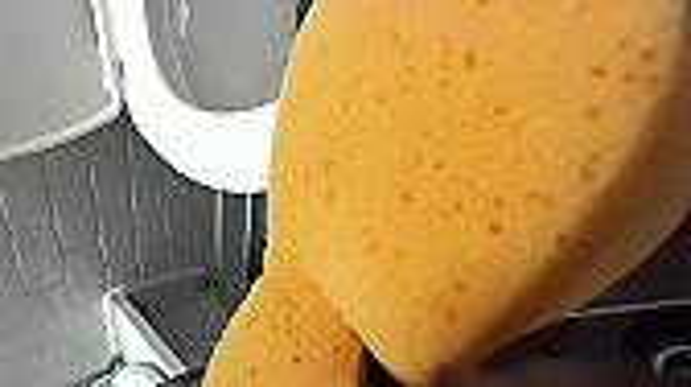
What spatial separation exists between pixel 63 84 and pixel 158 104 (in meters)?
0.14

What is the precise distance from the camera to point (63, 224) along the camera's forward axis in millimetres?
768

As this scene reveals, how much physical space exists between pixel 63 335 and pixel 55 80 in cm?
69.4

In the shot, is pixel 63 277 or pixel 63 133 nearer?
pixel 63 133

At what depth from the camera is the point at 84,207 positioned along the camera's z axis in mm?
787

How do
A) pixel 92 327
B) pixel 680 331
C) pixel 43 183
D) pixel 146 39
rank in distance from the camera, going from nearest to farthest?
pixel 680 331, pixel 146 39, pixel 43 183, pixel 92 327

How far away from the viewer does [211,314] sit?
3.499 feet

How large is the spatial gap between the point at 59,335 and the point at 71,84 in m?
0.69

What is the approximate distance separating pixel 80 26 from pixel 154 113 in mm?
149

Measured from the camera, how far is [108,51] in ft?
1.50

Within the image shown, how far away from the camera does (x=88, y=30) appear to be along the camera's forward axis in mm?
457

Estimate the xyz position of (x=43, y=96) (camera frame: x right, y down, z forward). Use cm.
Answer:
(-36.8, -12.6, 44.8)

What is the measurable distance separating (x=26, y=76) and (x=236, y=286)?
3.058 feet

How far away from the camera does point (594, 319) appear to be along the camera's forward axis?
0.33 metres

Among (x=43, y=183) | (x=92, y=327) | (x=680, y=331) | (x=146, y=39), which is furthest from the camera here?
(x=92, y=327)

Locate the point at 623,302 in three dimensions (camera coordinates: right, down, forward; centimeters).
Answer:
(25.4, 9.3, 31.4)

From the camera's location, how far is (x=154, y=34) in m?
0.43

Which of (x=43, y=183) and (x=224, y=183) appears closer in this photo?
(x=224, y=183)

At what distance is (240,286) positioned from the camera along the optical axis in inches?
49.55

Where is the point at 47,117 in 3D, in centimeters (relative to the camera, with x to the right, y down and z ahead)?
(-36.8, -10.1, 45.5)

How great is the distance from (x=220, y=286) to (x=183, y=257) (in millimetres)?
205

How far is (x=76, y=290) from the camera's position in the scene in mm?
839

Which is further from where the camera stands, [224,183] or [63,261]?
[63,261]
